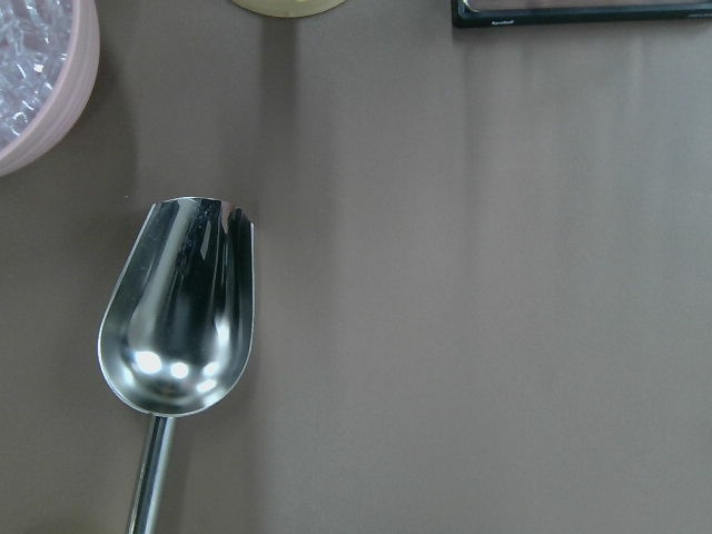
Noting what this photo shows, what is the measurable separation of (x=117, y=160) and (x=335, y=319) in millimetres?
192

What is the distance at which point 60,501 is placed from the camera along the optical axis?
0.371m

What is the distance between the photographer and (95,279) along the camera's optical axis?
1.203ft

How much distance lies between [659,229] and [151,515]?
0.404m

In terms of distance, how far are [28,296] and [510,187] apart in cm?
35.5

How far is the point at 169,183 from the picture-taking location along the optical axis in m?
0.367

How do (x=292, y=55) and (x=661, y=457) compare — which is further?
(x=661, y=457)

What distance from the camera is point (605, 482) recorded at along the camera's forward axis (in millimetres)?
390

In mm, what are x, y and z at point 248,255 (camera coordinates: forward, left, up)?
(359, 76, 7)

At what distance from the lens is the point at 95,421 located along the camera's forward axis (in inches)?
14.58

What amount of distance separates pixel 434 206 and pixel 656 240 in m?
0.170

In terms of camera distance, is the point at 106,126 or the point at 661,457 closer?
the point at 106,126

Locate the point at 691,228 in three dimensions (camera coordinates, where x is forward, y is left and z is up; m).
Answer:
(0.385, -0.251, 0.028)

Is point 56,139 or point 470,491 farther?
point 470,491

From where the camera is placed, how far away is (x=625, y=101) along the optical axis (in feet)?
1.245

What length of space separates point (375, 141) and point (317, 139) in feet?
0.137

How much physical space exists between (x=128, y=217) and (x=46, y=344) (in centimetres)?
10.8

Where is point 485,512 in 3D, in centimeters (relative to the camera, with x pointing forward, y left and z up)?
(38.6, -9.6, -18.6)

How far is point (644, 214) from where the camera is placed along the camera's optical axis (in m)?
0.383

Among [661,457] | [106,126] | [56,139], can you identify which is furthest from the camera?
[661,457]

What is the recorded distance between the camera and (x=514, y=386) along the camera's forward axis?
1.258ft

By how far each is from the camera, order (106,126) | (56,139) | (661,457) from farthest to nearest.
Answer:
(661,457) > (106,126) > (56,139)

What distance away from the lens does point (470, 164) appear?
37.6 cm
